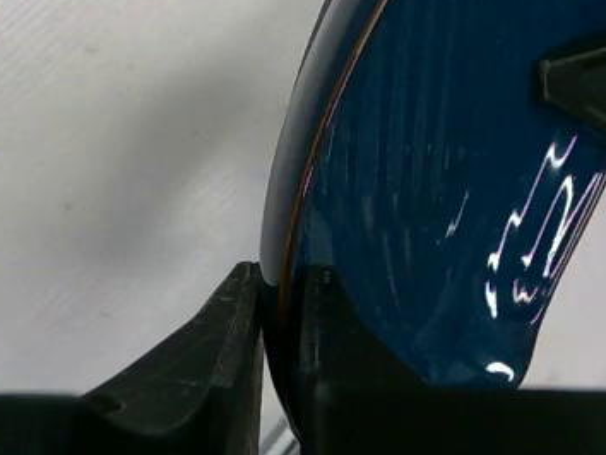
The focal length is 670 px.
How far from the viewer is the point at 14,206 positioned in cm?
31.7

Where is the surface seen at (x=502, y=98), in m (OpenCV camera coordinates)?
(0.061, -0.039, 0.202)

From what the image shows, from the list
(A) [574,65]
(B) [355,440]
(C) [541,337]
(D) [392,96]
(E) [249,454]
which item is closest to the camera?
(B) [355,440]

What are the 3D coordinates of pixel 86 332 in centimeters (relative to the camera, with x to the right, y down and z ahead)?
(-10.9, 5.3, 33.9)

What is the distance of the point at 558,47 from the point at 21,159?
0.242 metres

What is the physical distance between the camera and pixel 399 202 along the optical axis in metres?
0.189

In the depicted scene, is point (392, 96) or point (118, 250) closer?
point (392, 96)

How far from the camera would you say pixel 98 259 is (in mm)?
339

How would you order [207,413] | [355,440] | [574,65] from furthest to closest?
[574,65], [207,413], [355,440]

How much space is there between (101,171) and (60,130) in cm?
2.8

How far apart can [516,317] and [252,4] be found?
233mm

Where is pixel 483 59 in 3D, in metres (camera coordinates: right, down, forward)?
(0.053, -0.049, 0.194)

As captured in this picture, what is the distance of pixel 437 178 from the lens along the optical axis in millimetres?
196

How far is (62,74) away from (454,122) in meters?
0.210

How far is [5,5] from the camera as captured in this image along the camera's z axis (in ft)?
1.010

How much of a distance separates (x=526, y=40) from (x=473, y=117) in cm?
2.8

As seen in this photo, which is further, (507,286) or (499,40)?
(507,286)

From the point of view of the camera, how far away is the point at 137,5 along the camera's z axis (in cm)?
33.7

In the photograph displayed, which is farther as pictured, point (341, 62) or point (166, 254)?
point (166, 254)

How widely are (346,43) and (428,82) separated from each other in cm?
6.7

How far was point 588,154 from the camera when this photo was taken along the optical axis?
0.728 feet

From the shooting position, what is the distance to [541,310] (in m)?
0.228

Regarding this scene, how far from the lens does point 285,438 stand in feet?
1.302
